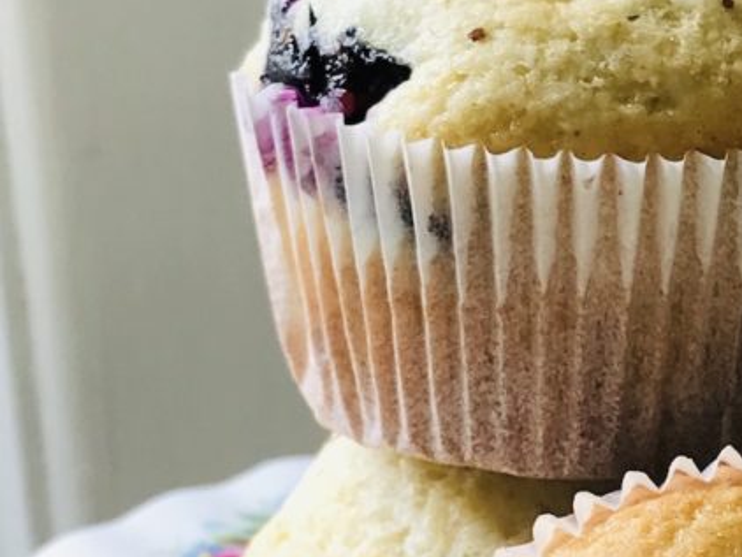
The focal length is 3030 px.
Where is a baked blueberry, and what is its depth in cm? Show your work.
Pixel: (324, 58)
Edges: (268, 14), (380, 99)
Apparent size = √((380 − 268)² + (99 − 14)²) = 141 px
True size ≈ 1.4 cm
Depth = focal length × true size / apparent size = 3030 × 1.4 / 141 = 30.1 cm
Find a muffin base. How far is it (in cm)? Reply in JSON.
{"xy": [581, 290], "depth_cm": 29.0}
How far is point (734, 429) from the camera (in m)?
0.304
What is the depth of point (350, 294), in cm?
30.0
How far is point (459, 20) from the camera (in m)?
0.285
